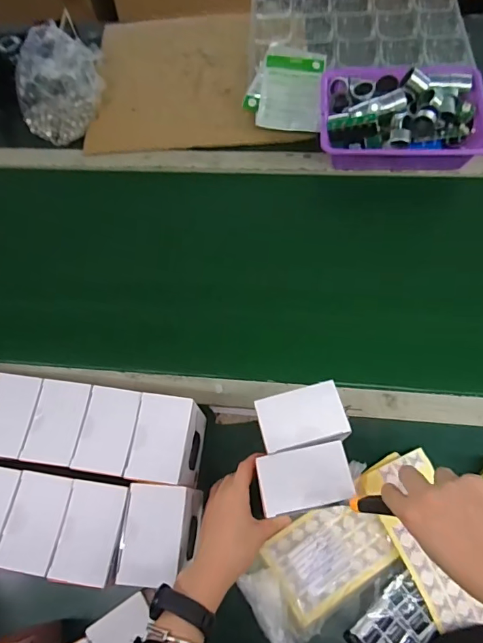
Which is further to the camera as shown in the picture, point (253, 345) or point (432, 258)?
point (253, 345)

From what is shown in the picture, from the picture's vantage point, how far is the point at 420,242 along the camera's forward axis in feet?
3.514

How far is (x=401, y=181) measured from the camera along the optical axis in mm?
1019

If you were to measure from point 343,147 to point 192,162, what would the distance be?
0.280m

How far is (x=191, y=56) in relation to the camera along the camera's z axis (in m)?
0.934

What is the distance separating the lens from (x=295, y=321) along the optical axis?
4.037 ft

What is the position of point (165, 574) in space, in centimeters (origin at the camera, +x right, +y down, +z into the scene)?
(-7.7, 25.7, 43.0)

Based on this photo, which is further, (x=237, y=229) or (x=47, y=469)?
(x=237, y=229)

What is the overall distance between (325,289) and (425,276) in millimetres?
262

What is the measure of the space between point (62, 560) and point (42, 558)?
21mm

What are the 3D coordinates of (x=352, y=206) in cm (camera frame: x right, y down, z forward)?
(28.1, -29.2, 107.9)

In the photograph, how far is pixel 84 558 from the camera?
0.449 meters

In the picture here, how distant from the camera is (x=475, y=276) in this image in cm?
104.2

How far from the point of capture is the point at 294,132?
0.805 m

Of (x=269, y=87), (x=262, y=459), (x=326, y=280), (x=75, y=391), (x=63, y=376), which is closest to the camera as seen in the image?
(x=262, y=459)

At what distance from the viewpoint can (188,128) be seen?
0.853 metres

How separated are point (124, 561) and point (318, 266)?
0.905m

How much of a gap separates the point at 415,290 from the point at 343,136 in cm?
56.4

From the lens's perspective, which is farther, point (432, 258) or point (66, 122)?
point (432, 258)

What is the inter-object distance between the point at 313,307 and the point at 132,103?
0.689 metres

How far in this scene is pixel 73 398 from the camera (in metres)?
0.519

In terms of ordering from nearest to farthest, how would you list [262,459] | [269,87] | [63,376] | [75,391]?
[262,459]
[75,391]
[63,376]
[269,87]

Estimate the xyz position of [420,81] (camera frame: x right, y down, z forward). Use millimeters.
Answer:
(306, -411, 726)
